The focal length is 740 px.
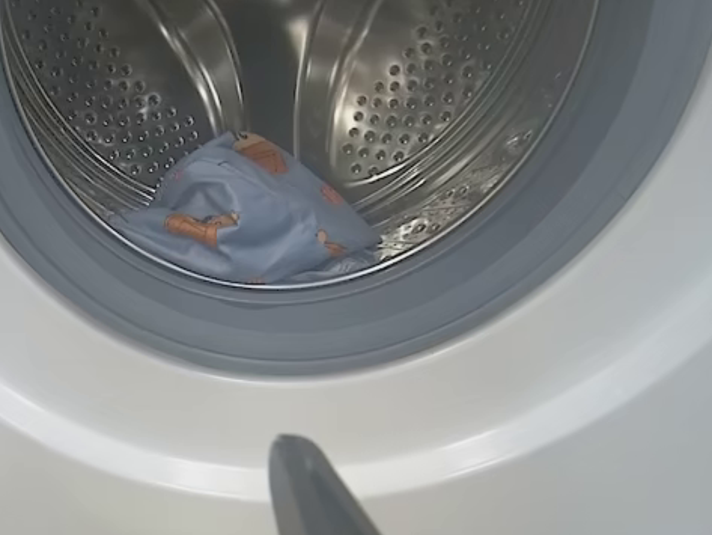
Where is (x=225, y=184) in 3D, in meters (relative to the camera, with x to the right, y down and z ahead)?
(-0.076, -0.049, 0.435)

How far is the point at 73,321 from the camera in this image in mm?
357

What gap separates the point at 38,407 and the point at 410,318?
0.666ft

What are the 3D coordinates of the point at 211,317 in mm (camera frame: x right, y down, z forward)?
(-73, 26, 378)

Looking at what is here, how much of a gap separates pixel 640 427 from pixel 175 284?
250 millimetres

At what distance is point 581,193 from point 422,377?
117mm

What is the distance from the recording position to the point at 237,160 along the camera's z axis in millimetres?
461

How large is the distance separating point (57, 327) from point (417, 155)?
0.440 meters

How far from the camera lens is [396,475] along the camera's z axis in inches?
16.67

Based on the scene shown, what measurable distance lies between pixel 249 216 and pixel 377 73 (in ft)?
0.972

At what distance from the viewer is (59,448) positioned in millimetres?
373

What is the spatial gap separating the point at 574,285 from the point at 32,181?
0.266 meters

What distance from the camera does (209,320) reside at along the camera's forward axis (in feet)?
1.233

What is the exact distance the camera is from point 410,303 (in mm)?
392

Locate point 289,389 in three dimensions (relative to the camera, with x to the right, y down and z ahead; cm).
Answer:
(-3.5, 6.6, 40.0)

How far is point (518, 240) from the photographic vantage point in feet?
1.256

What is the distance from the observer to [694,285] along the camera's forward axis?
0.400 meters

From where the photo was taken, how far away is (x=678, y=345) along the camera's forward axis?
1.328 feet
